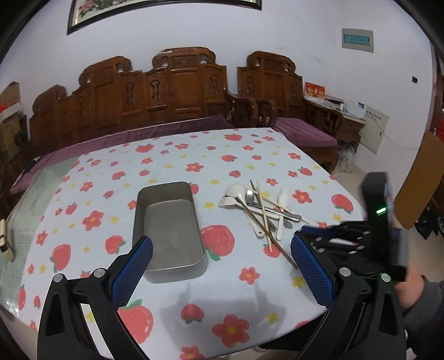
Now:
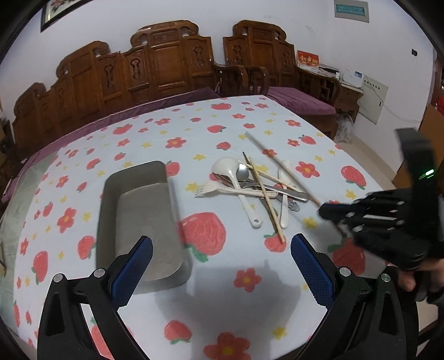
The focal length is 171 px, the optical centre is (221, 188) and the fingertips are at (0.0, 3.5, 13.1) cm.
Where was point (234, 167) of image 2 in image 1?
[243, 192]
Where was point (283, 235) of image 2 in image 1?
[278, 245]
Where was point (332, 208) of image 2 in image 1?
[307, 232]
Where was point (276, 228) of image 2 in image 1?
[272, 240]
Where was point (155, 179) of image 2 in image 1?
[179, 196]
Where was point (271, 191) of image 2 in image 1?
[271, 212]
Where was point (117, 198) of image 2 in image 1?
[145, 208]
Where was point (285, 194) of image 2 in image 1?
[282, 215]
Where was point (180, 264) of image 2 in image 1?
[199, 260]
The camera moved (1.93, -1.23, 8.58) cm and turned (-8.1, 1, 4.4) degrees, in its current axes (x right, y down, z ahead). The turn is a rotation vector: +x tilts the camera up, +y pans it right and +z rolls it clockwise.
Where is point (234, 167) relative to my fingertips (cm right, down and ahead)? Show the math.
Same point in image 1: (243, 192)
Lens distortion: small
Without the rotation = (243, 192) rotated by (8.1, -1, -4.4) degrees = (239, 166)
Disparity in x = 239 - 234 = 5 px, too small to triangulate
Depth by eye ≈ 32.1 cm
Right of the camera = (x - centre x) * depth / focal length = (234 - 221) * 32.1 / 171 = 2.4 cm
Down from the camera = (y - centre y) * depth / focal length = (167 - 188) * 32.1 / 171 = -3.9 cm
From the fingertips = (right, down, depth) - fingertips = (2.4, -3.9, 32.1) - (0.0, 3.5, 13.1) = (2.4, -7.4, 19.0) cm
If I closed now, would that point be between the fingertips? no
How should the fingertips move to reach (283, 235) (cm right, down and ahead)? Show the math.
Same point in image 1: (278, 245)
Lens distortion: too large to triangulate
Depth by eye ≈ 24.4 cm
Right of the camera ≈ 9.5 cm
Down from the camera ≈ 7.3 cm
From the fingertips = (right, down, depth) - fingertips = (9.5, 7.3, 24.4) - (0.0, 3.5, 13.1) = (9.5, 3.8, 11.3) cm
If I closed now, would that point be between the fingertips? no
